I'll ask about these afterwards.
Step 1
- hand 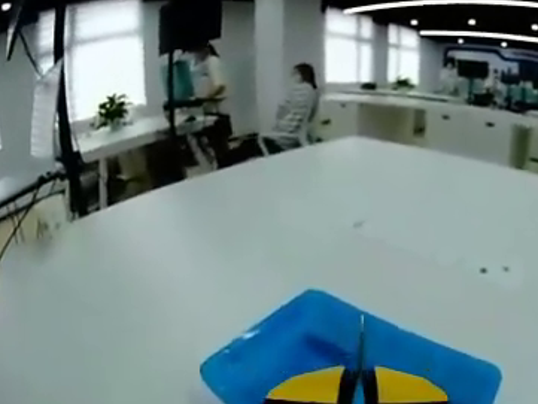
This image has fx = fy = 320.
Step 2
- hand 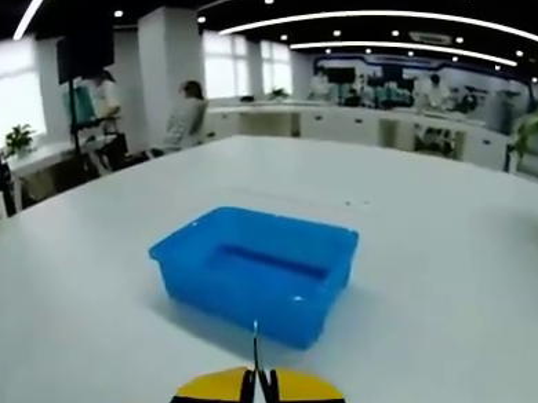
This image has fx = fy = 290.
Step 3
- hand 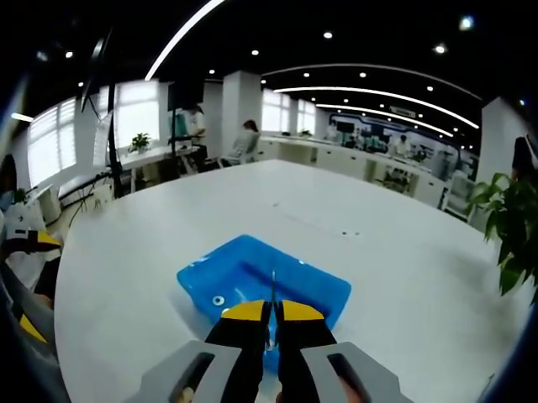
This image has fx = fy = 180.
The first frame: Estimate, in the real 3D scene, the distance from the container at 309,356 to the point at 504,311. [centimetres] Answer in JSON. {"result_cm": 20.7}
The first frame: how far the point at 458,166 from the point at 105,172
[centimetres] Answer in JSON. {"result_cm": 202.6}
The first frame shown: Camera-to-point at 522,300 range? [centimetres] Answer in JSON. {"result_cm": 24.8}
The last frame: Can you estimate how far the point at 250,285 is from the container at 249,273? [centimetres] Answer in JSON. {"result_cm": 2.1}
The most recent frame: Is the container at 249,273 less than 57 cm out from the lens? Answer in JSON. {"result": true}
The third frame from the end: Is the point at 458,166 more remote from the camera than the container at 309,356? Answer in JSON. {"result": true}
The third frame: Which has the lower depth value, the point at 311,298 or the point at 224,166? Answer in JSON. {"result": "point at 311,298"}
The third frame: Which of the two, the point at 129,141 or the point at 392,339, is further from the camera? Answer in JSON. {"result": "point at 129,141"}
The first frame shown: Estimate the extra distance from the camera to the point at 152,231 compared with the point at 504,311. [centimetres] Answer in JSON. {"result_cm": 28.6}
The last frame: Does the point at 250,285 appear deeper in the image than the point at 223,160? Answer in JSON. {"result": false}
